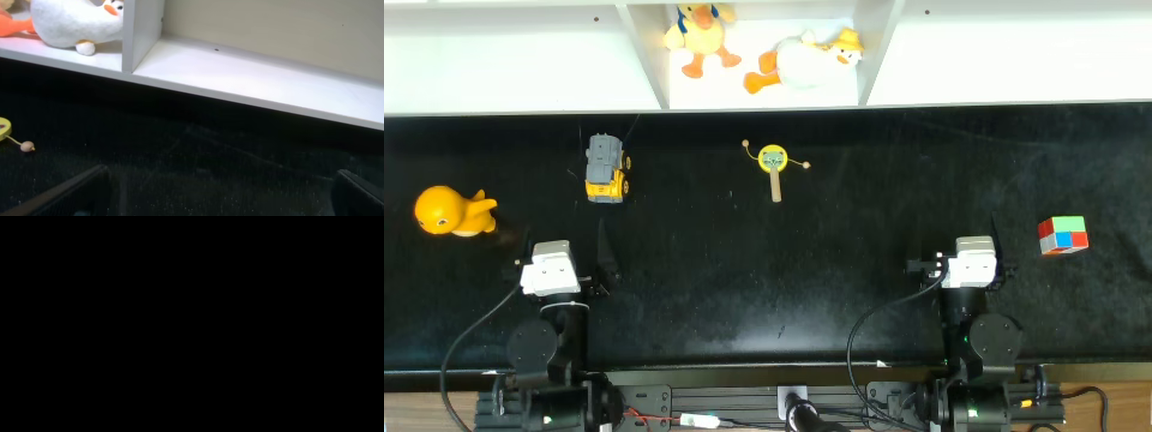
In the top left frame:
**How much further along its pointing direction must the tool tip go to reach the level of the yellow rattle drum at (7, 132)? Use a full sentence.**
The remaining forward travel before the fingers are even with the yellow rattle drum at (7, 132) is 14.4 centimeters.

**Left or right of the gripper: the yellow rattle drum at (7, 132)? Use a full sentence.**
From the hand's current position, the yellow rattle drum at (7, 132) is to the left.

